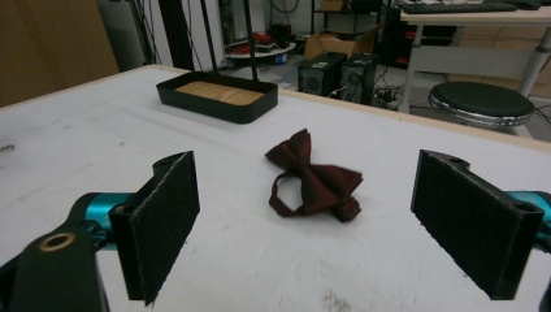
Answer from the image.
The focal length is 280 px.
Work out how far the spot at pixel (92,220) is from the camera's viewpoint. Give it in inches. -> 2.8 inches.
How far is the spot at pixel (178,51) from me, looking through this camera? Give it in inches. -> 56.7 inches.
Camera-to-spot at pixel (150,264) range? Give it in inches. -> 2.7 inches.
For this image, is the spot at pixel (104,245) less than 1 inch away from the camera? Yes or no? -> No.
